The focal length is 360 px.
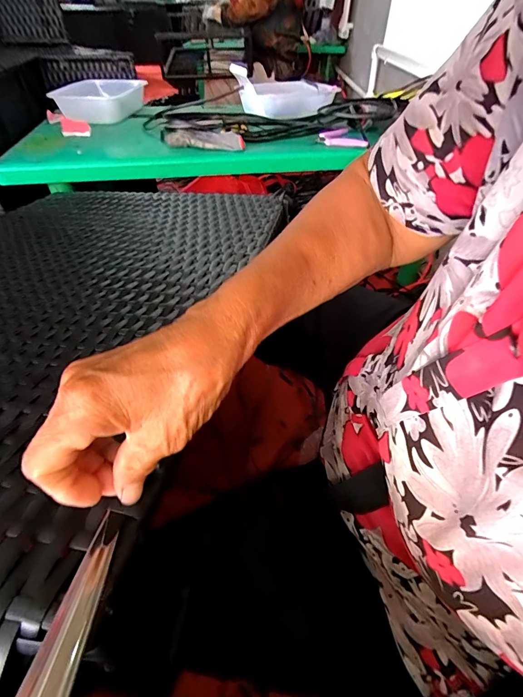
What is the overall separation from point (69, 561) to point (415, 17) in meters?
2.032

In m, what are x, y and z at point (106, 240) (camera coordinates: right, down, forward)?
(-0.233, -0.162, 0.539)

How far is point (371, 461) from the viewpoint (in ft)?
0.971

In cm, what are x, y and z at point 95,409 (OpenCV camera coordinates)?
(-7.3, 2.7, 15.9)

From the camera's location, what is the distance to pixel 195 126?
89.4 cm

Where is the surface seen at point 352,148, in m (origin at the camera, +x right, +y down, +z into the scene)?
(0.218, -0.481, 0.867)

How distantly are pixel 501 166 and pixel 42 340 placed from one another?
38.3cm

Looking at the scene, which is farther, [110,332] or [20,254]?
[20,254]

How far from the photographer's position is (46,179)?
0.785 meters

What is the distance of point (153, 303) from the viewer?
1.268ft

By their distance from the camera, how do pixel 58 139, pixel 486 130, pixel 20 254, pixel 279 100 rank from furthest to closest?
pixel 279 100
pixel 58 139
pixel 20 254
pixel 486 130

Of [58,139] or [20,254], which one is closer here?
[20,254]

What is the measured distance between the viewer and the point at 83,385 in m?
0.160

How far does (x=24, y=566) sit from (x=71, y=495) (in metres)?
0.042

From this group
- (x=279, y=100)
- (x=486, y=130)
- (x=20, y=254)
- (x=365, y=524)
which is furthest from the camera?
(x=279, y=100)

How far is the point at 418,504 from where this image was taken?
8.21 inches

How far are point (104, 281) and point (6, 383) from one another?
0.175 meters

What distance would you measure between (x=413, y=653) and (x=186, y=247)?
1.635ft

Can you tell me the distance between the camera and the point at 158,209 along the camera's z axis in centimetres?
63.7

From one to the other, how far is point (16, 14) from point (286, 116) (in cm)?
89.3

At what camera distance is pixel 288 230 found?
0.878ft

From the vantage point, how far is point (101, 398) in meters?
0.160

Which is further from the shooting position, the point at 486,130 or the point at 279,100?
the point at 279,100
